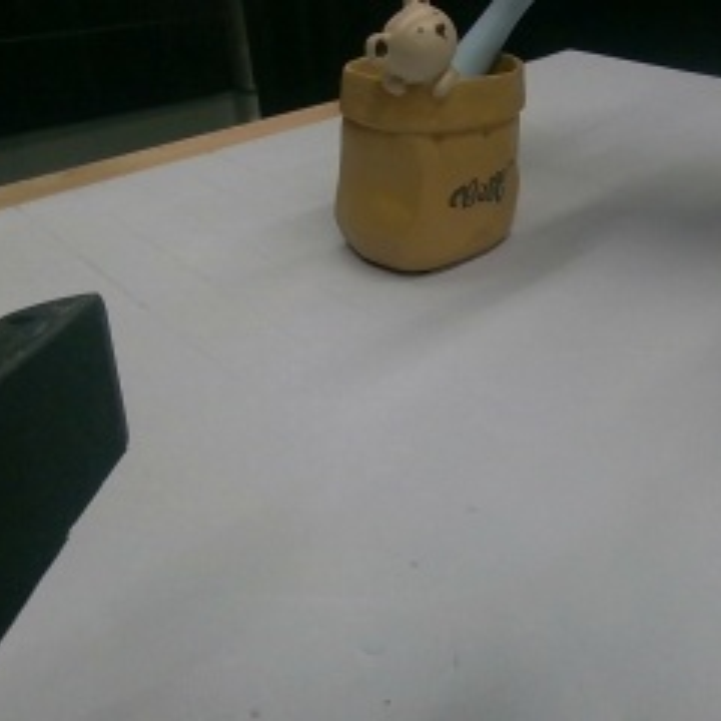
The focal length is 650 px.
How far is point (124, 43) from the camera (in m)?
1.563
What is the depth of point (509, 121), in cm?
26.8
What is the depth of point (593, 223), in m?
0.322
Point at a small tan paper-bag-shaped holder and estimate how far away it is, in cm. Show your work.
Position in the image: (428, 187)
Edge pixels: (341, 159), (516, 165)
Apparent span = √((516 - 341)² + (165 - 159)²) = 175 px
Physical span ≈ 7.4 cm
Depth = focal length · physical span / apparent span = 650 · 7.4 / 175 = 27.5 cm
